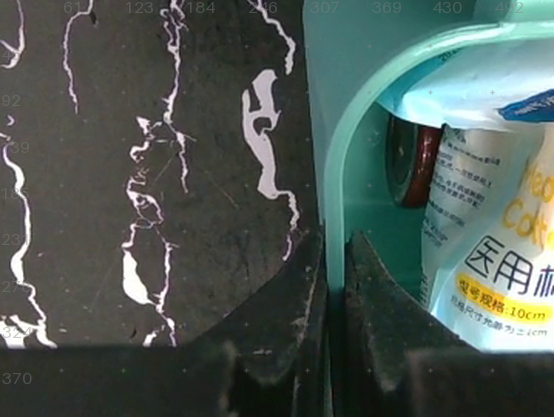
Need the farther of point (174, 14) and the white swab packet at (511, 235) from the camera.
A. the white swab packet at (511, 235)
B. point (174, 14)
B

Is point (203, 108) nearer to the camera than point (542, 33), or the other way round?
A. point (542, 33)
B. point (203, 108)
A

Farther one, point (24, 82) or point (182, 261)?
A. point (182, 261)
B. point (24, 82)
A

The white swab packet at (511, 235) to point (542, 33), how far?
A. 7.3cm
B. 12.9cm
A

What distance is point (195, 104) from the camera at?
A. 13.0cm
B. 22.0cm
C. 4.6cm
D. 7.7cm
B

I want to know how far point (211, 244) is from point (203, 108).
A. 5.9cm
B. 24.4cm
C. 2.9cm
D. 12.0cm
A

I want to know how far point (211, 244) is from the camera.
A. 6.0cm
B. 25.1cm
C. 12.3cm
B

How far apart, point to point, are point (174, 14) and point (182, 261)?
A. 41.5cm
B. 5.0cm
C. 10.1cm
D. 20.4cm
C

